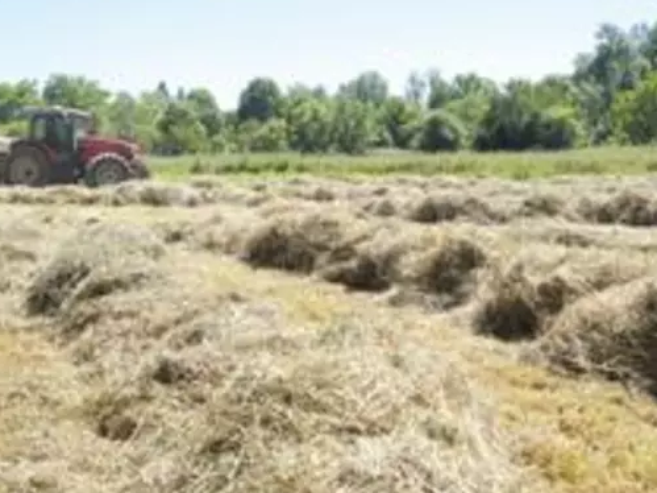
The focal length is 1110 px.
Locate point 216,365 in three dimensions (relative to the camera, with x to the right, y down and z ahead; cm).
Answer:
(-60, 64, 595)

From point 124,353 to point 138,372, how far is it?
2.98 feet

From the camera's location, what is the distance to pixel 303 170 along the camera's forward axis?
1653 inches

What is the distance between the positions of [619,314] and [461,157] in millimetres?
38394

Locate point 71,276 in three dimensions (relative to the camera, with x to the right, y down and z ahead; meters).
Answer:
(-2.26, 0.26, 9.68)

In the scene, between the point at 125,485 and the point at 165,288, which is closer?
the point at 125,485

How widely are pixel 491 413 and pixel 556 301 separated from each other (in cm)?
281

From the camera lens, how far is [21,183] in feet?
94.2

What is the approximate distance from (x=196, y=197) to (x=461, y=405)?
59.6 ft

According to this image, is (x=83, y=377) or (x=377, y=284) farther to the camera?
(x=377, y=284)

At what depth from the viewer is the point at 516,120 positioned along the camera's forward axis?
67108 mm

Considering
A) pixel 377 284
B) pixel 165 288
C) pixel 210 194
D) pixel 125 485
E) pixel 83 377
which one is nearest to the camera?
pixel 125 485

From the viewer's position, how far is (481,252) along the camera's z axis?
1016 centimetres

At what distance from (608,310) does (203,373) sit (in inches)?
116

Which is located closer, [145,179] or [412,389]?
[412,389]

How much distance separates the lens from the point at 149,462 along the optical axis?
4.99 meters

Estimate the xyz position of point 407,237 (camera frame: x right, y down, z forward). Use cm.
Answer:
(79, -9, 1114)

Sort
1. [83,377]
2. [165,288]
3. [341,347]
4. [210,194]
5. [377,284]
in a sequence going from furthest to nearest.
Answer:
[210,194], [377,284], [165,288], [83,377], [341,347]

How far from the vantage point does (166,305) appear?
8.06 metres

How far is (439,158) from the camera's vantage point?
4443 centimetres

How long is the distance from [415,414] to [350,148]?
73649mm

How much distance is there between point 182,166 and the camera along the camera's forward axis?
150 ft

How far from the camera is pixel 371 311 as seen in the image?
9.25 m
